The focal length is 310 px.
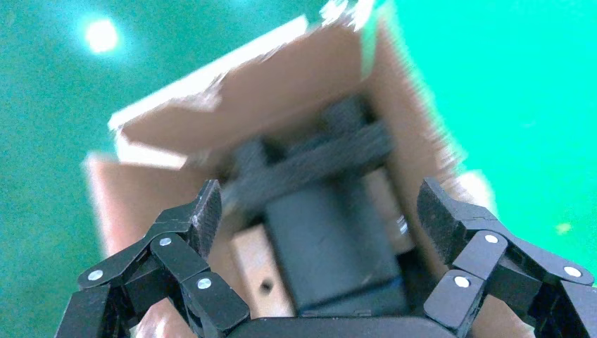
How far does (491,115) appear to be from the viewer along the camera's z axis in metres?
0.391

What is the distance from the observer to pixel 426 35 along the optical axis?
0.402 metres

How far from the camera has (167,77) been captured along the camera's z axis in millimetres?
441

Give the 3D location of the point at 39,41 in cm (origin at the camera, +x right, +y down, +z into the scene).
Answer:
(-39.6, -19.9, 46.3)

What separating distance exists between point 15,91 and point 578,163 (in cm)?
79.4

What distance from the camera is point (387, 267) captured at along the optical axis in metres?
0.365

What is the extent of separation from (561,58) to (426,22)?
173 mm

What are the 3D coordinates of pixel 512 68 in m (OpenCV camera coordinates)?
(0.274, -0.134, 0.389)

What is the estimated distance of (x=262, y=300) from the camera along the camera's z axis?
1.273 feet

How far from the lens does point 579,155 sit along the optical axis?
38.0 centimetres

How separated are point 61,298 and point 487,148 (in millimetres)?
637

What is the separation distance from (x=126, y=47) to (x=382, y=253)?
0.460 m

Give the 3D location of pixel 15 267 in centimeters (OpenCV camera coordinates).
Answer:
(-42.8, 14.4, 45.9)

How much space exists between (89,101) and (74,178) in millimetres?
117

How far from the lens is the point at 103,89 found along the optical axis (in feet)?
1.476

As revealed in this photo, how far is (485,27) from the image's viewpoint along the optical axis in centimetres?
39.5

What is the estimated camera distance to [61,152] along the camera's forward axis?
0.455 meters

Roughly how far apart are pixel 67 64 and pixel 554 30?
676mm
